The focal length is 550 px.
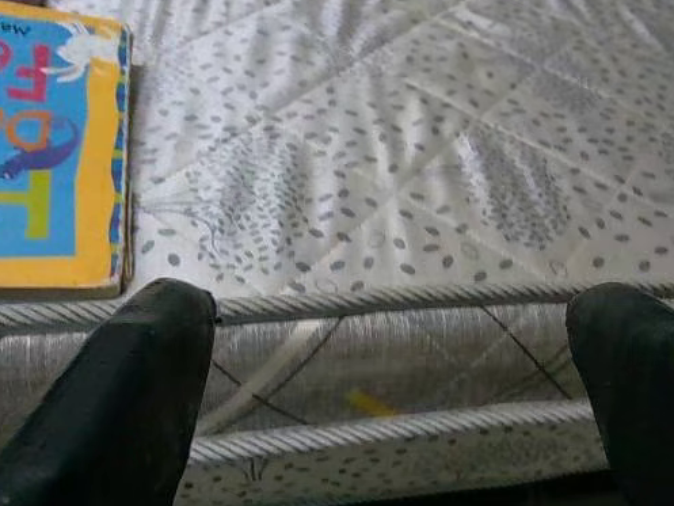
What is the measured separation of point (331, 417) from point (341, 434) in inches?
0.51

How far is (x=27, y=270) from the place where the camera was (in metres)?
0.245

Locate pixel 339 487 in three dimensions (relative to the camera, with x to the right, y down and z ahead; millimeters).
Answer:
(2, 146, 336)

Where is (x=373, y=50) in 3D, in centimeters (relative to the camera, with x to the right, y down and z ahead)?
(2.8, -15.1, 41.4)

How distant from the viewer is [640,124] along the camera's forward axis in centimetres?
39.3

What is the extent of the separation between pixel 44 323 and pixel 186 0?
0.295 meters

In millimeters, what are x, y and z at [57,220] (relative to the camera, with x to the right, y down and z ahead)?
(-132, -15, 263)

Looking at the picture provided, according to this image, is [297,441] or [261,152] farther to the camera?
[261,152]

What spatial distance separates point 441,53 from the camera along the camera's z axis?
1.392 ft

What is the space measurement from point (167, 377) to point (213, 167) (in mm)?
252

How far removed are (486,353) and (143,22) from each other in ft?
1.088

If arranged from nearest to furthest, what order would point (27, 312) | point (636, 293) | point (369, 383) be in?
point (636, 293) < point (27, 312) < point (369, 383)

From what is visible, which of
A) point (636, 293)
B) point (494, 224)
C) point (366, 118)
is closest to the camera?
point (636, 293)

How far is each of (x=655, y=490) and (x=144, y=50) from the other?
0.394m

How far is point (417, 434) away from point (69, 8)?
37.9 cm

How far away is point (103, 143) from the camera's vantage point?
0.976 ft

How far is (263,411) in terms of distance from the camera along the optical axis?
0.266m

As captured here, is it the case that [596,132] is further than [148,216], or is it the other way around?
[596,132]

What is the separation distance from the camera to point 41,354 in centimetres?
23.6

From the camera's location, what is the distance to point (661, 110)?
40.9 centimetres

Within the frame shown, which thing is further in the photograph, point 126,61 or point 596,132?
point 596,132

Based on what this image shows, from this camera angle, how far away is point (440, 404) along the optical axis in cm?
28.8

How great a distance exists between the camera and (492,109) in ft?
1.259
